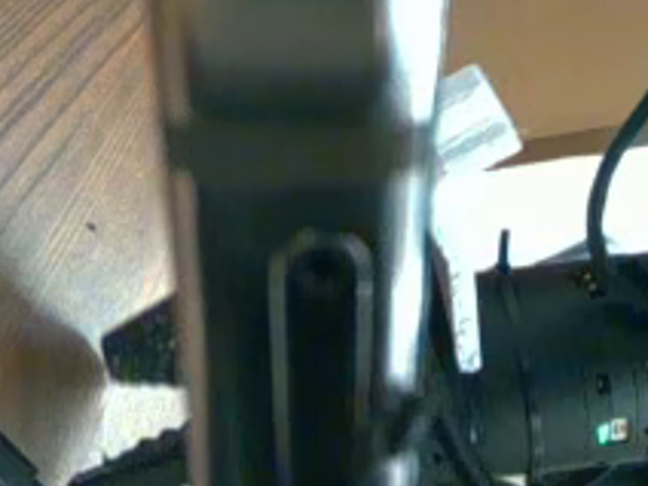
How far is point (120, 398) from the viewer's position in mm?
321

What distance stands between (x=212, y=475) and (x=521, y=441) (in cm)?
20.4

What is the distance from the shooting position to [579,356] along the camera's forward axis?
0.829ft

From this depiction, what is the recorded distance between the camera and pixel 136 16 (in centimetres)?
39.0

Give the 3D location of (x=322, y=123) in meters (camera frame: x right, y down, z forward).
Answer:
(0.000, -0.006, 0.051)

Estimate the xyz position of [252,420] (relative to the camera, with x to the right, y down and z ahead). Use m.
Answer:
(-0.004, 0.010, 0.058)

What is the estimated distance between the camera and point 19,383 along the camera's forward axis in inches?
10.63

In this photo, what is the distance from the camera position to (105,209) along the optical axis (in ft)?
1.10

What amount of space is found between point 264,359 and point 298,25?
0.74 inches

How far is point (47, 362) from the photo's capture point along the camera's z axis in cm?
28.5

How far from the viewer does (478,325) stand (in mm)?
256

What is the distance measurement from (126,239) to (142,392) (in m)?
0.05

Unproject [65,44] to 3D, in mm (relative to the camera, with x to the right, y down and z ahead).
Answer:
(-87, -67, 330)

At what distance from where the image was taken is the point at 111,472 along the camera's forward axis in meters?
0.26

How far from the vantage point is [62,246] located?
1.003 feet

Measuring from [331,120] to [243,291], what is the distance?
0.01 metres
